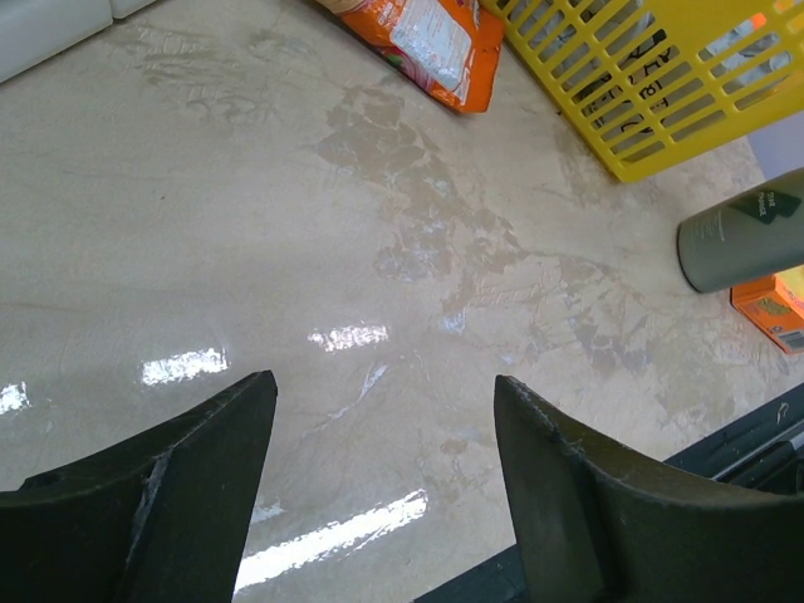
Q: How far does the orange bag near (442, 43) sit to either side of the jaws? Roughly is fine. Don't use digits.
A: Three centimetres right.
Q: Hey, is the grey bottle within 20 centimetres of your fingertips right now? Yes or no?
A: No.
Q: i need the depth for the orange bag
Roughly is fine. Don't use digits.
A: Thirty-six centimetres.
